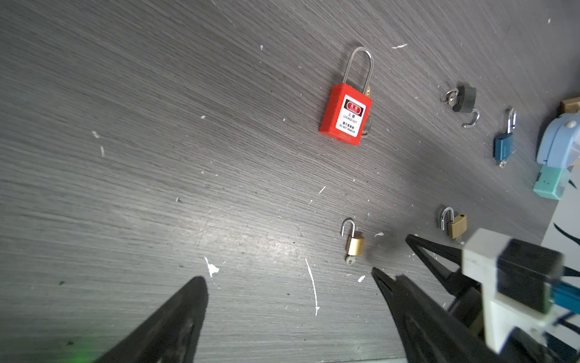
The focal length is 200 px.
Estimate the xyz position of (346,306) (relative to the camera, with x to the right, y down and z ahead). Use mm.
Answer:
(65, 166, 271)

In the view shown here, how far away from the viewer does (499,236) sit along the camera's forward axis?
0.157m

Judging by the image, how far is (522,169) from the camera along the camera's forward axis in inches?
16.15

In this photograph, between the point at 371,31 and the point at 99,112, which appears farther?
the point at 371,31

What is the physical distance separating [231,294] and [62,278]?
0.406 ft

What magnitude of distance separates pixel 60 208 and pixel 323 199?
21.0 centimetres

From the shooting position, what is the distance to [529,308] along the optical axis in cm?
13.8

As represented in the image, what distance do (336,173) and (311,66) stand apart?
10.5 cm

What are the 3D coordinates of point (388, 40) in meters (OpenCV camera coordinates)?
(0.099, -0.136, 0.222)

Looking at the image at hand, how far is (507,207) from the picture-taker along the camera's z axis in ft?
1.351

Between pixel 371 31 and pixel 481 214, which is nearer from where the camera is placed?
pixel 371 31

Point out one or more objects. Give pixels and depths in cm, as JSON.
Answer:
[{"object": "red padlock", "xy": [345, 118], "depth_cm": 19.4}]

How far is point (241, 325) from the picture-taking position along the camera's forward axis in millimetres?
211

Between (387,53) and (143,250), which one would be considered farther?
(387,53)

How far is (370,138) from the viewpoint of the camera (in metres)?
0.236

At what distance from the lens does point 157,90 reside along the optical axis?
14.8cm

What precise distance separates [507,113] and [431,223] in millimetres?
229

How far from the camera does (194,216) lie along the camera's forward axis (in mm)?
174
